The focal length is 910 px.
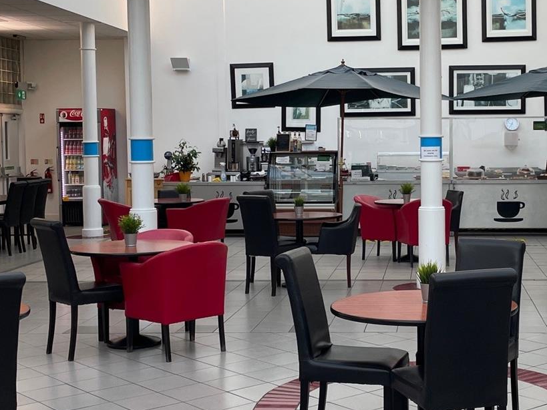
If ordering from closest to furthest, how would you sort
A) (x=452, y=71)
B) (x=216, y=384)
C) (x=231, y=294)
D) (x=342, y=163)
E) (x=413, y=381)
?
(x=413, y=381)
(x=216, y=384)
(x=231, y=294)
(x=342, y=163)
(x=452, y=71)

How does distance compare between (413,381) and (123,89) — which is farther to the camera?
(123,89)

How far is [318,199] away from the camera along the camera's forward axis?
10.9m

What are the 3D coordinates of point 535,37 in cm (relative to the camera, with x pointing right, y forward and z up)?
(404, 1366, 260)

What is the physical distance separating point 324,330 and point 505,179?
8.75 m

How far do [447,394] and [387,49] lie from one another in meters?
11.1

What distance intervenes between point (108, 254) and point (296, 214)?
310 cm

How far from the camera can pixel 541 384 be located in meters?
5.28

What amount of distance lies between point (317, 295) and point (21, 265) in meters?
7.03

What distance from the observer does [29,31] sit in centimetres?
1495

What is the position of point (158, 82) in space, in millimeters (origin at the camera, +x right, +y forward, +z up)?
(-1803, 14821, 1953)

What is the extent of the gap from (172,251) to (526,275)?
15.6 ft

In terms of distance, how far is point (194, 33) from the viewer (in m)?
14.7

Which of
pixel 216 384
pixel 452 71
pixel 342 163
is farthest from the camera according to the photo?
pixel 452 71

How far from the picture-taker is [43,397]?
5.45 meters

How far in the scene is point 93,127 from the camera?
13327 millimetres

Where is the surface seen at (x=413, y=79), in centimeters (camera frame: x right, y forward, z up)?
(220, 1413, 197)

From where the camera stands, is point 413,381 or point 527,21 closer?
point 413,381

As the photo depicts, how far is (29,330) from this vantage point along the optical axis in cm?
740

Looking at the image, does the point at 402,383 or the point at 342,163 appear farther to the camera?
the point at 342,163

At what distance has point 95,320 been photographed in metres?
7.69

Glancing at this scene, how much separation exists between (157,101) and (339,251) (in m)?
6.87

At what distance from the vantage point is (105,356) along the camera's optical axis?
6.41m
